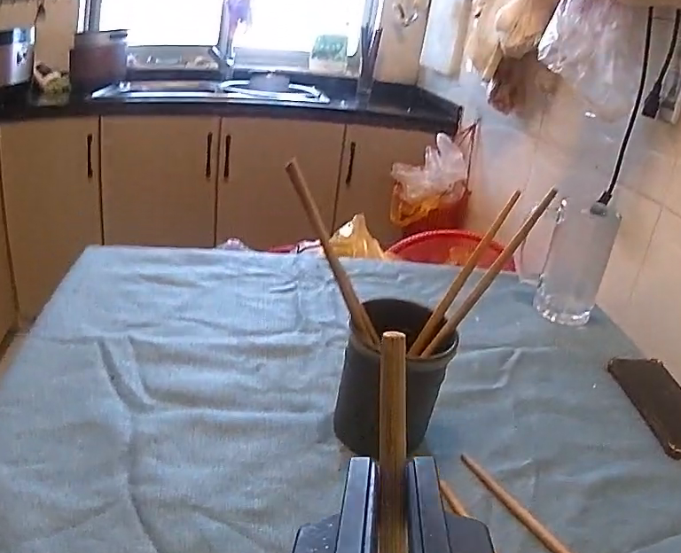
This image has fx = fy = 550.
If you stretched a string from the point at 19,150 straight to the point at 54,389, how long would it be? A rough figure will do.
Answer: 1.36 m.
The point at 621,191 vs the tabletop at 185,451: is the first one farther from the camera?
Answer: Yes.
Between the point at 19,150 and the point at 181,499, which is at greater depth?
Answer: The point at 19,150.
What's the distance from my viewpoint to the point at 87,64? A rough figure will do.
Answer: 1.67 m.
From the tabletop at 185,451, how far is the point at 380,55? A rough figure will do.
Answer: 1.87 m.
